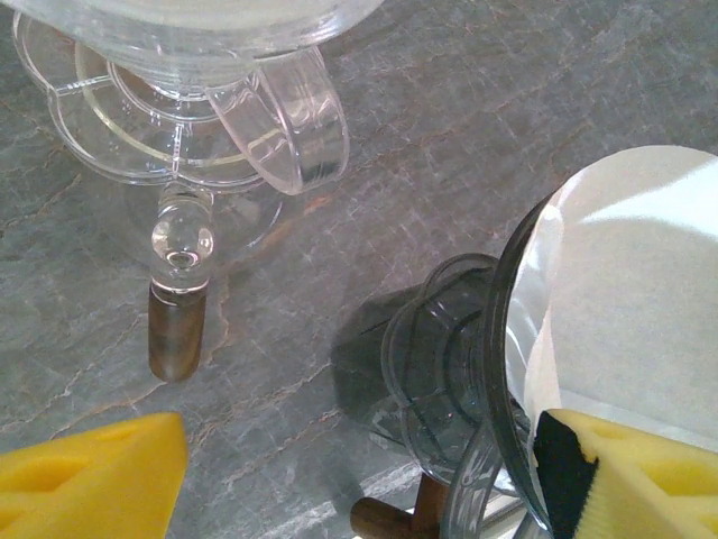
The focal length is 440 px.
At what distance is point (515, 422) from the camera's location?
0.305 feet

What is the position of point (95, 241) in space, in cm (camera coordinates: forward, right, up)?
(23.4, -13.8, 1.5)

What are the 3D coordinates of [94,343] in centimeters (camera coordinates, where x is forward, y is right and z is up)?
(22.4, -13.3, -3.7)

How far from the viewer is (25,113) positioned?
0.237m

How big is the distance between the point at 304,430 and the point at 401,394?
0.328 feet

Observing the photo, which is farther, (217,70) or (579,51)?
(579,51)

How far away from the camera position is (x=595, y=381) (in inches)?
6.01

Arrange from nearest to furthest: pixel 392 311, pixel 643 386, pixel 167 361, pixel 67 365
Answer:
pixel 643 386, pixel 167 361, pixel 67 365, pixel 392 311

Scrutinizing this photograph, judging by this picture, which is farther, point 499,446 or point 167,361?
point 167,361

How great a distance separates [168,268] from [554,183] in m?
0.298

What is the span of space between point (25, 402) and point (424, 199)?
0.252m

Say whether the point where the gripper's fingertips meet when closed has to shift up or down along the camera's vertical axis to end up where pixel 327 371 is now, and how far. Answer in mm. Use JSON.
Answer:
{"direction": "down", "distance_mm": 24}

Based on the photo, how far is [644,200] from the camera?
12.1 cm

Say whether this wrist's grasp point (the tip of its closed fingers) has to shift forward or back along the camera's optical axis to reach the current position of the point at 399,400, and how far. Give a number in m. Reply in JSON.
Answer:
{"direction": "forward", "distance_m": 0.074}

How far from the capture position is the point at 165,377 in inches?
7.77

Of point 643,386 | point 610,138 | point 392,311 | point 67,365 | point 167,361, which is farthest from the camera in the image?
point 610,138

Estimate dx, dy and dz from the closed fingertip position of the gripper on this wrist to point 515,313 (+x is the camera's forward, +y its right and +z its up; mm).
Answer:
(0, 33, 25)

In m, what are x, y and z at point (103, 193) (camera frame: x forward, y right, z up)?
(0.241, -0.137, 0.042)

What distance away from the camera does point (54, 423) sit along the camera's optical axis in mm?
212

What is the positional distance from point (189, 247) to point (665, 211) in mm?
146

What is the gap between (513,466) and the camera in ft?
0.308

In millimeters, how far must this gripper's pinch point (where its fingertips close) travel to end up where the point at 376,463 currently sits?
178

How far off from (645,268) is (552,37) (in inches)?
12.49

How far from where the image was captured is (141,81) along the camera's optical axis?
14.4cm

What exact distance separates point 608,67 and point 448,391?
14.40 inches

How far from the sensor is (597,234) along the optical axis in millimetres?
128
